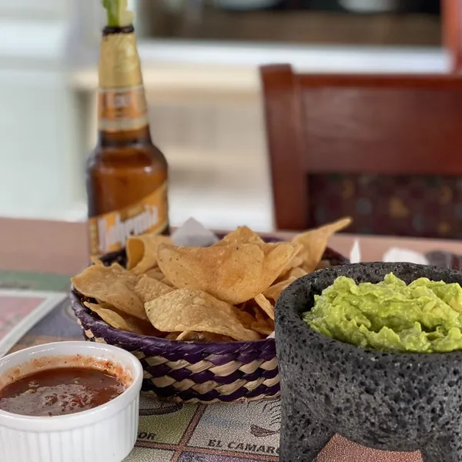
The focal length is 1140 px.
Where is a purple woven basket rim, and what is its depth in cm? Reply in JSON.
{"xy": [179, 343], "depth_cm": 68.2}
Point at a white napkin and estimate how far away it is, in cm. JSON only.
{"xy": [193, 235], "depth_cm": 88.5}
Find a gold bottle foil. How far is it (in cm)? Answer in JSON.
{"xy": [121, 85], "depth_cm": 85.8}
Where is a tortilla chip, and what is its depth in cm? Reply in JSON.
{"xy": [225, 269], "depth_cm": 74.8}
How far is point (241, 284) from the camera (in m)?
0.736
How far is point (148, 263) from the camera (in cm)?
81.9
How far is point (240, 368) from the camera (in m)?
0.691
